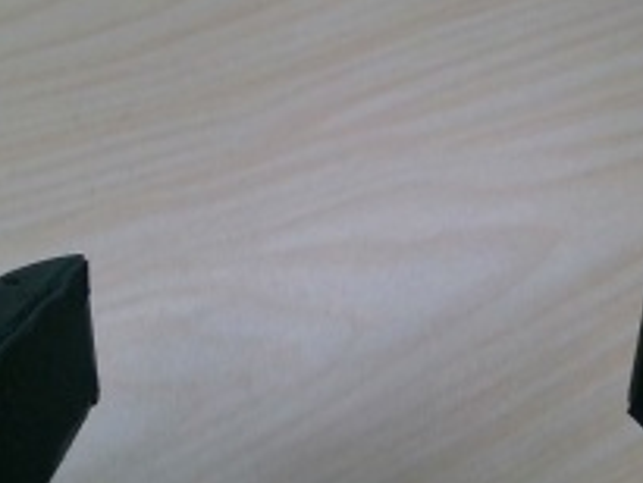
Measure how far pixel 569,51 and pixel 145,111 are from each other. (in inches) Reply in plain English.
I'd say 5.2 inches.
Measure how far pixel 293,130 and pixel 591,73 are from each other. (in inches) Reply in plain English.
I'd say 3.7 inches.
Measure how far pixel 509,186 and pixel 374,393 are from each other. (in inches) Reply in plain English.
I'd say 2.8 inches.
